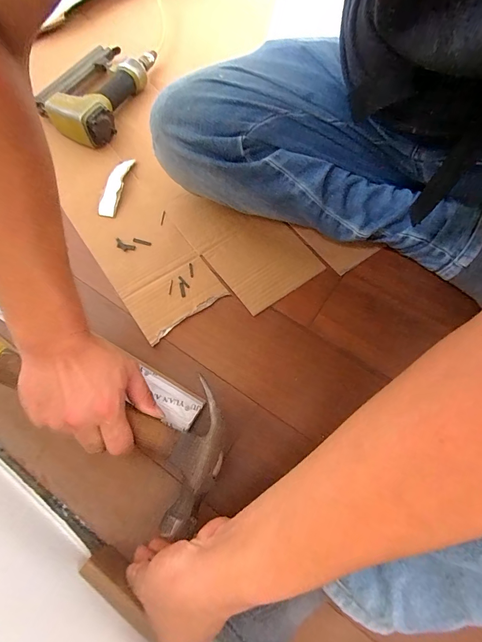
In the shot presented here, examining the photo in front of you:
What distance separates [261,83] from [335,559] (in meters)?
0.48

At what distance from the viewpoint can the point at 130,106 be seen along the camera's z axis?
24.84 inches

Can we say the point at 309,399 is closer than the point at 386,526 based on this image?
No

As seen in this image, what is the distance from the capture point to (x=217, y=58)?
89.8 centimetres

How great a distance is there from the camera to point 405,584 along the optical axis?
227mm

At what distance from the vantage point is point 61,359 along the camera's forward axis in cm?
29.1

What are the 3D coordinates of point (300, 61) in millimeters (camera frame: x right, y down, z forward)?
(74, -325, 402)

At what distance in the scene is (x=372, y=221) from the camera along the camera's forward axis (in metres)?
0.45

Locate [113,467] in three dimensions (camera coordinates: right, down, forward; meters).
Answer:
(-0.150, 0.172, 0.377)

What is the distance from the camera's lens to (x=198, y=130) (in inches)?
15.59

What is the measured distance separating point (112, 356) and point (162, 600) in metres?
0.20

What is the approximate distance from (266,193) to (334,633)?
1.659 ft

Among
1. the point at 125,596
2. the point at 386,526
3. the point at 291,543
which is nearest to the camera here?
the point at 386,526

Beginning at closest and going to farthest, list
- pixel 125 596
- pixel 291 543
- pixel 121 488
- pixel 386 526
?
pixel 386 526 < pixel 291 543 < pixel 125 596 < pixel 121 488

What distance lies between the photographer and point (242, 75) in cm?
40.3

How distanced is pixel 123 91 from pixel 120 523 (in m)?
0.72

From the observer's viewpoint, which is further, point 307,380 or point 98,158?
point 98,158

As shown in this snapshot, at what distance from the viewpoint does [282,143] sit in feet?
1.32

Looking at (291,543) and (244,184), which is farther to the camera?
(244,184)

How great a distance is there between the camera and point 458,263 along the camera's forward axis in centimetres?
42.0

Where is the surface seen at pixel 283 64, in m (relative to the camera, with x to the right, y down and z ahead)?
(0.054, -0.324, 0.405)

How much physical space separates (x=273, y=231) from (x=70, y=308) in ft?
1.06

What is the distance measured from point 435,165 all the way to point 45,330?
1.503 feet
